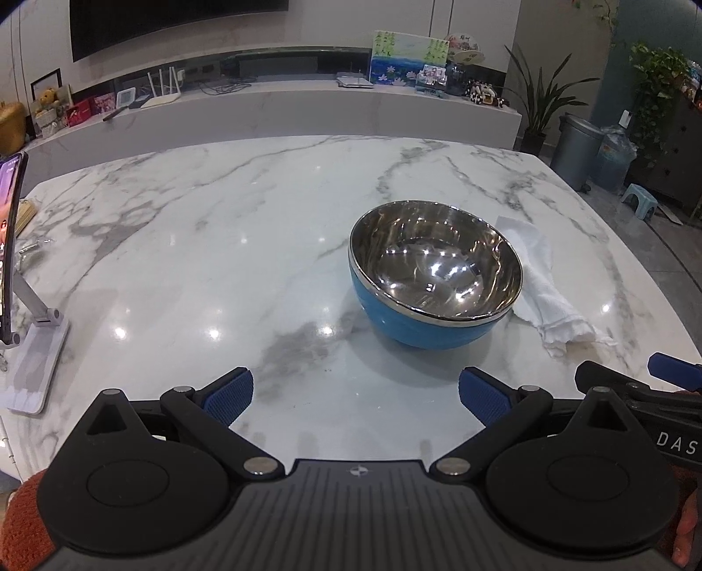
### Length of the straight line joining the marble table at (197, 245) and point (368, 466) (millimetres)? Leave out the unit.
312

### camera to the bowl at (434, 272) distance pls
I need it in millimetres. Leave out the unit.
252

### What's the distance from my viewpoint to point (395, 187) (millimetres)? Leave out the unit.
416

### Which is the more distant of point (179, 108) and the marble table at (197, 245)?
point (179, 108)

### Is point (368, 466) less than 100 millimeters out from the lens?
yes

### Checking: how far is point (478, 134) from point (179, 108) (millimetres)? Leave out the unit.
1411

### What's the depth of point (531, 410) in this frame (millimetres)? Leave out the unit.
80

